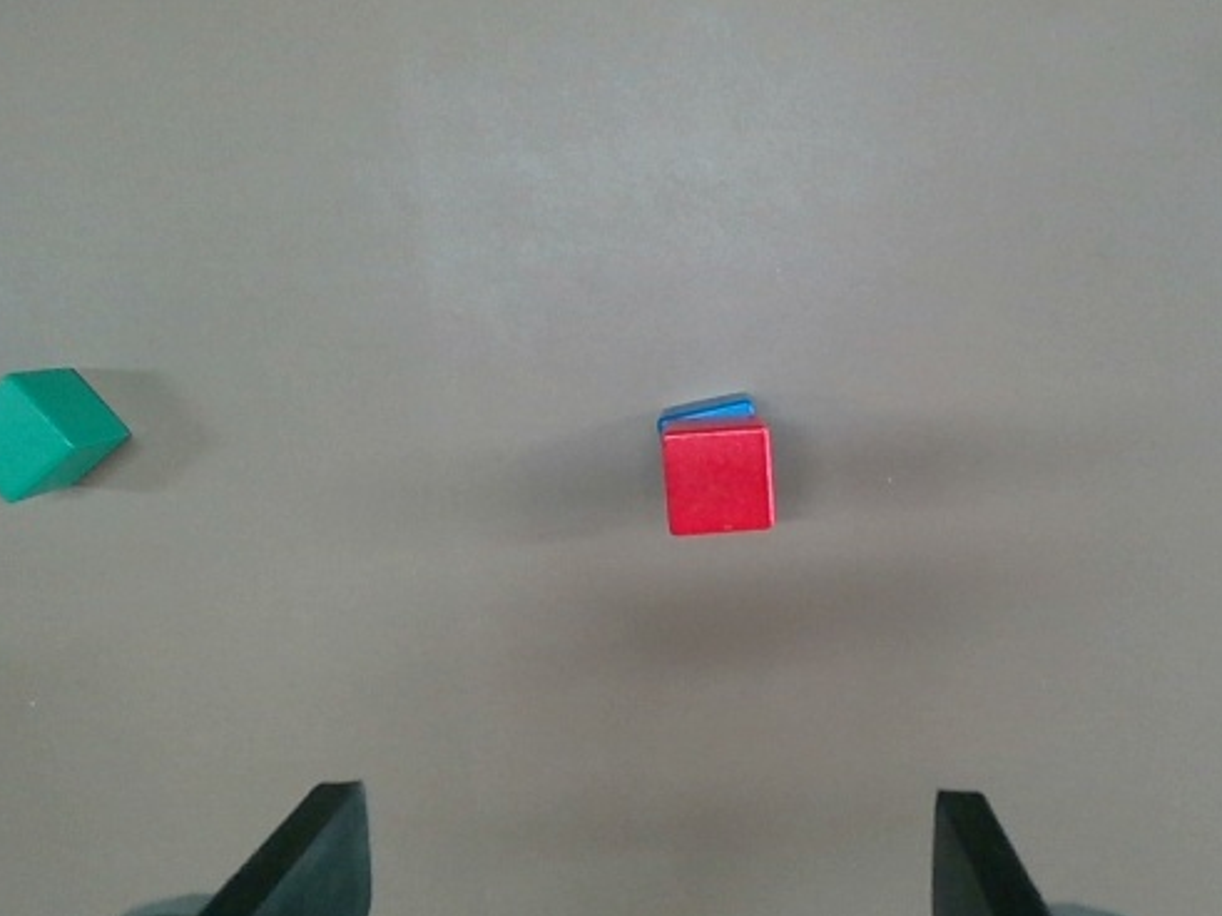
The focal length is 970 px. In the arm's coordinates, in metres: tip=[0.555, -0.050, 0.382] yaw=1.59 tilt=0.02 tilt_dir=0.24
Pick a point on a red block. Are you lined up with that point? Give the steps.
Red block: at (713, 461)
Spot straight below the gripper: (691, 504)
Error right in the image ≈ 0.010 m
Error up in the image ≈ 0.020 m
Image right, in the arm's axes = (cos(yaw), sin(yaw)) = (cos(1.59), sin(1.59)) = (-0.019, 1.000)
Image up, in the arm's axes = (-sin(yaw), cos(yaw)) = (-1.000, -0.019)
Move = error right * image right + error up * image up = 0.010 * (-0.019, 1.000) + 0.020 * (-1.000, -0.019) = (-0.020, 0.010) m
Goal = tip + move = (0.555, -0.050) + (-0.020, 0.010) = (0.535, -0.040) m
Distance to move = sqrt((-0.020)^2 + 0.010^2) = 0.022 m
Lined up (within 0.02 m)? 0.022 >= 0.02, so no
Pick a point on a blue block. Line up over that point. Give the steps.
Blue block: at (735, 404)
Spot straight below the gripper: (691, 504)
Error right in the image ≈ 0.022 m
Error up in the image ≈ 0.043 m
Image right, in the arm's axes = (cos(yaw), sin(yaw)) = (cos(1.59), sin(1.59)) = (-0.019, 1.000)
Image up, in the arm's axes = (-sin(yaw), cos(yaw)) = (-1.000, -0.019)
Move = error right * image right + error up * image up = 0.022 * (-0.019, 1.000) + 0.043 * (-1.000, -0.019) = (-0.043, 0.021) m
Goal = tip + move = (0.555, -0.050) + (-0.043, 0.021) = (0.512, -0.029) m
Distance to move = sqrt((-0.043)^2 + 0.021^2) = 0.048 m
Lined up before the move (within 0.02 m)? 0.048 >= 0.02, so no
